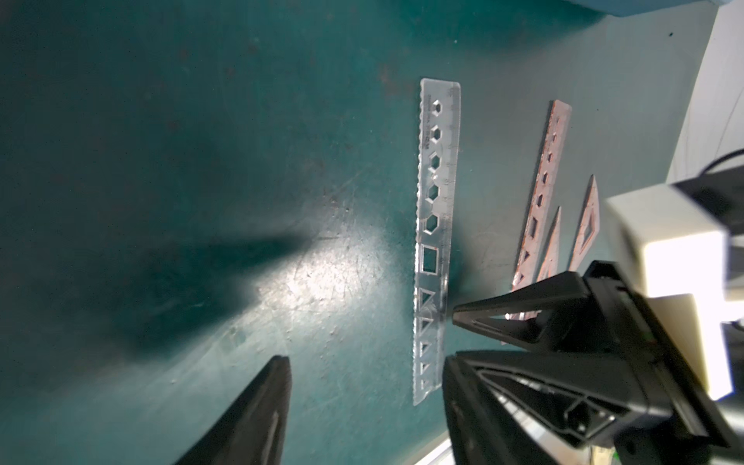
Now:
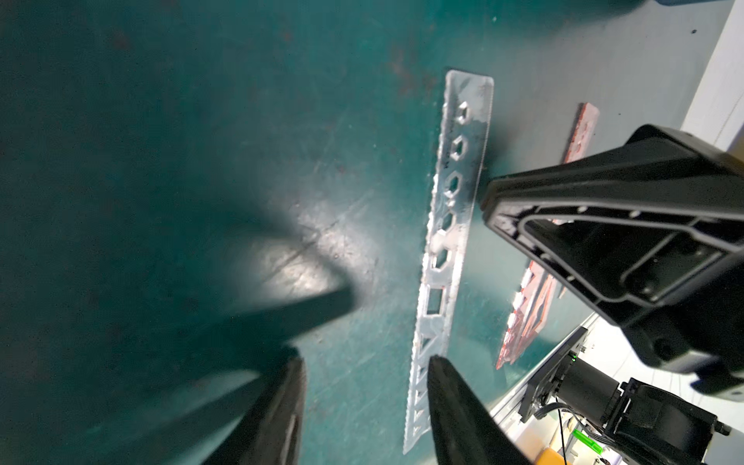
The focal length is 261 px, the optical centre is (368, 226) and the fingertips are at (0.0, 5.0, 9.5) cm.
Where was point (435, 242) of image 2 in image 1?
[424, 208]
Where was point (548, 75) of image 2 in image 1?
[512, 79]
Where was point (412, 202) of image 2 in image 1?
[403, 174]
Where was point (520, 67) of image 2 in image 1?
[487, 75]
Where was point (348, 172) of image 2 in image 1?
[353, 149]
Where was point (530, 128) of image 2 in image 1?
[501, 121]
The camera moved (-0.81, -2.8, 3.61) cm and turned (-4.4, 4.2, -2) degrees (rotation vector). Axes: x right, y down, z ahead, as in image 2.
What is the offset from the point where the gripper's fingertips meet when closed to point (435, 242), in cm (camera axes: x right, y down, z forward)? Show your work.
Match in image 1: (424, 208)
Lens distortion: small
With the camera's turn undone = (424, 208) rotated by (4.4, -4.2, 2) degrees = (406, 190)
Parallax in y = 190 - 242 = -52 px
Pixels from centre = 190 - 226 = -36 px
Depth = (focal length * move down - pixels from centre * move ahead) / parallax = (261 * (-2.8) - (-36) * 3.61) / (-52) = (-730.8 - (-129.96)) / (-52) = -600.84 / (-52) = 11.6 cm
Right of the camera = (x - centre x) * depth / focal length = (435 - 368) * 11.6 / 261 = 3.0 cm
Down from the camera = (y - centre y) * depth / focal length = (242 - 226) * 11.6 / 261 = 0.7 cm
From the fingertips = (right, down, depth) - fingertips = (3.0, 0.7, 11.6) - (0.0, 5.0, 9.5) = (3.0, -4.3, 2.1) cm
Between the fingers? no
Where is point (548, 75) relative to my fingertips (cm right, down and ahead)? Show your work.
Match in image 1: (512, 79)
Lens distortion: small
With the camera's turn undone = (512, 79) rotated by (4.4, -4.2, 2) degrees = (499, 63)
Parallax in x = 499 - 548 = -49 px
Pixels from centre = 499 - 368 = 131 px
Depth = (focal length * move right - pixels from centre * move ahead) / parallax = (261 * (-0.81) - 131 * 3.61) / (-49) = (-211.41 - 472.91) / (-49) = -684.32 / (-49) = 14.0 cm
Right of the camera: about 9.7 cm
Down from the camera: about -7.6 cm
From the fingertips = (right, down, depth) - fingertips = (9.7, -7.6, 14.0) - (0.0, 5.0, 9.5) = (9.7, -12.6, 4.5) cm
Between the fingers? no
